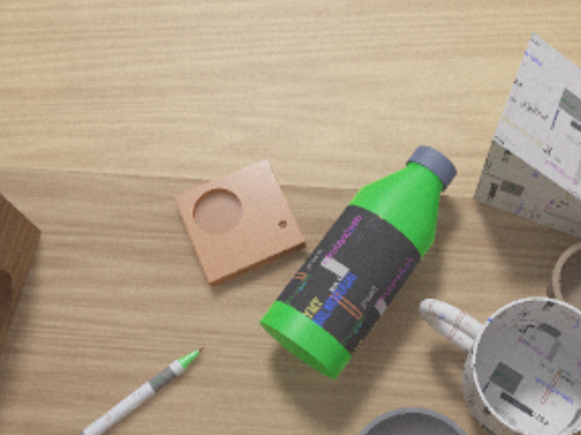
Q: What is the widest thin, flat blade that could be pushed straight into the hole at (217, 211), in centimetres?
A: 3.1 centimetres
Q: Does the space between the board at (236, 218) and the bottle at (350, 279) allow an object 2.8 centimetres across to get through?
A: No
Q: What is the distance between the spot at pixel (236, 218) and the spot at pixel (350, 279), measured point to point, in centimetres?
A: 10.4 centimetres
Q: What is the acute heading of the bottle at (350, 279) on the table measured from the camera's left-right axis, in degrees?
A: 53 degrees
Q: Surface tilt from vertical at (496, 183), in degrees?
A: 0 degrees
